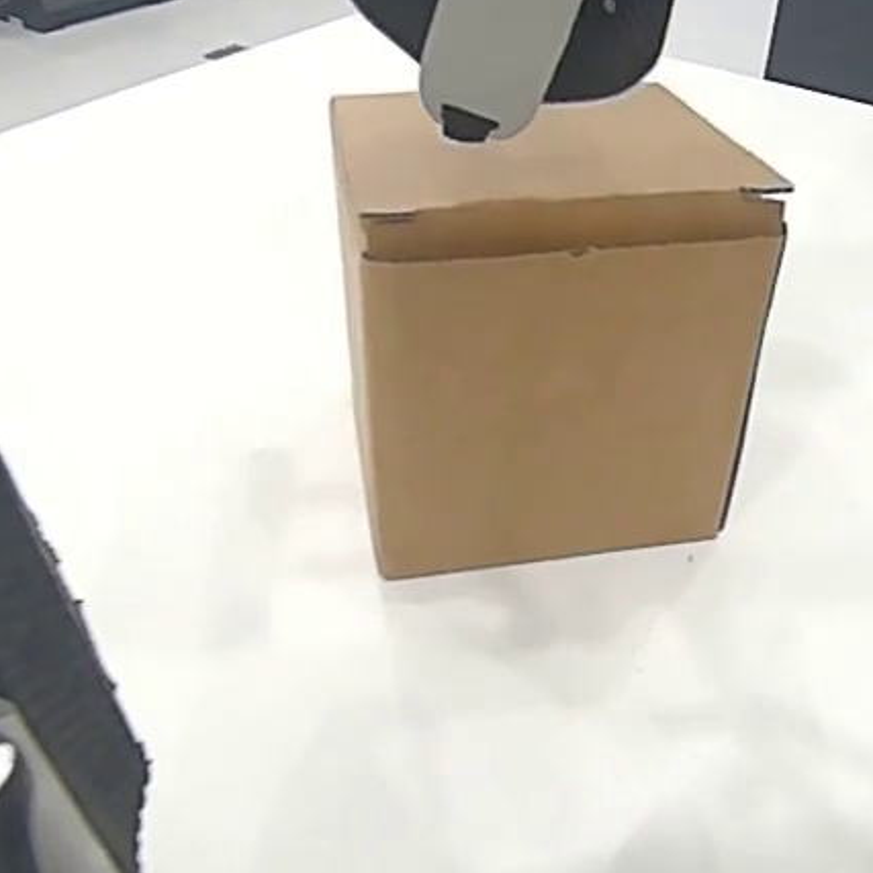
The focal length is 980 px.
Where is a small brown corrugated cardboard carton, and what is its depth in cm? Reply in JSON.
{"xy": [555, 297], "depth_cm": 18.6}
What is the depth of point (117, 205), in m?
0.370
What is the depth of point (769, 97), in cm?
47.3
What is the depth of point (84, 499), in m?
0.244
